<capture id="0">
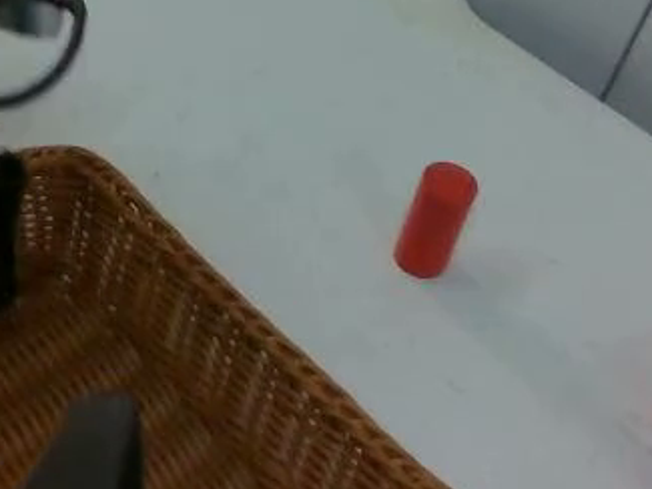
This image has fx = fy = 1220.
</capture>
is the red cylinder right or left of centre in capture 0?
right

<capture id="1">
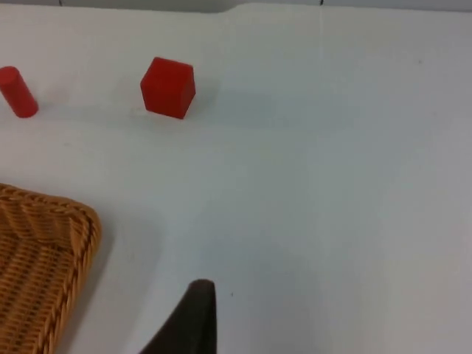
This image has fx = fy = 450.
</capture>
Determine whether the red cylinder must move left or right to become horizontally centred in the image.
right

